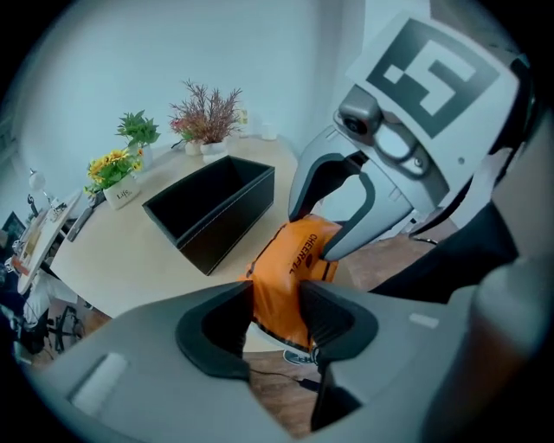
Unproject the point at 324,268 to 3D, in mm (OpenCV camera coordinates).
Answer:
(47, 49, 121)

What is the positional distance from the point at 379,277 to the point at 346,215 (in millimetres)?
580

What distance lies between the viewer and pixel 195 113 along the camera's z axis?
1.010 feet

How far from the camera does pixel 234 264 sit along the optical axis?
0.199 metres

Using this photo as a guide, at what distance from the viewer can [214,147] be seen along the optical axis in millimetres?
392

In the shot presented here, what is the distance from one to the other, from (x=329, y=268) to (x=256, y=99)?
0.930 metres

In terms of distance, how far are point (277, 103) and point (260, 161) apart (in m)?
0.524

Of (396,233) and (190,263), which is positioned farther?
(396,233)

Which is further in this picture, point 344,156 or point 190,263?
point 190,263

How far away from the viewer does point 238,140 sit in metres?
0.665

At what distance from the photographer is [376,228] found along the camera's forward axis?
80 millimetres

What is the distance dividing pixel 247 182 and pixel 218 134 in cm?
25.3

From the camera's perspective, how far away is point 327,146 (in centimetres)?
10.2

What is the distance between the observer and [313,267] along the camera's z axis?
0.118m

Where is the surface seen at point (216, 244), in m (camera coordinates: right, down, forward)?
(-0.088, 0.036, 0.179)

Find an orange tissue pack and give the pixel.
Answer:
(295,263)

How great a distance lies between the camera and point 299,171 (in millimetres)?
129

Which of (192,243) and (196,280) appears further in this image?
(196,280)
